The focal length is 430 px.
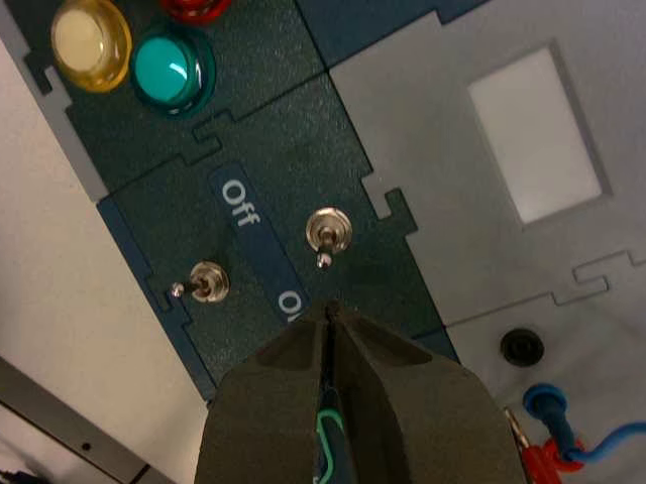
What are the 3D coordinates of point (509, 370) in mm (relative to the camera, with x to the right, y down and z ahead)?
(67, 47, 158)

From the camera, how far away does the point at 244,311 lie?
0.562ft

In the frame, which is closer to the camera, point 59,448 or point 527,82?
point 527,82

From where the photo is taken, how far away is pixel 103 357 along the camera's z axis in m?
0.308

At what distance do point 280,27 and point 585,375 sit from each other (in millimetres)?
159

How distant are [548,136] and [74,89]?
17.0 centimetres

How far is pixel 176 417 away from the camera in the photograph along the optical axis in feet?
1.020

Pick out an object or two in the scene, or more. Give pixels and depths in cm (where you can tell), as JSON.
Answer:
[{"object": "twin toggle", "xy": [203, 284], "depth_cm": 16.6}, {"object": "top switch", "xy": [325, 233], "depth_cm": 15.6}, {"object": "display window", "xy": [536, 131]}]

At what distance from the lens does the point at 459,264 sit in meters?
0.152

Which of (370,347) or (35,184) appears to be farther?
(35,184)

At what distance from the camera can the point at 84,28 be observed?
5.70 inches

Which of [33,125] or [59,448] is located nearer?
[33,125]

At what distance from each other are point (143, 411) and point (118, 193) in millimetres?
215

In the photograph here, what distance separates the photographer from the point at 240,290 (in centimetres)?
16.9

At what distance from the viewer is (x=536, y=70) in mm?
133

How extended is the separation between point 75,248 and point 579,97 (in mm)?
296

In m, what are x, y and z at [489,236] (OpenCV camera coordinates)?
(0.056, -0.002, 0.148)

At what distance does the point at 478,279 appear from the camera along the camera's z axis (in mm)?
152
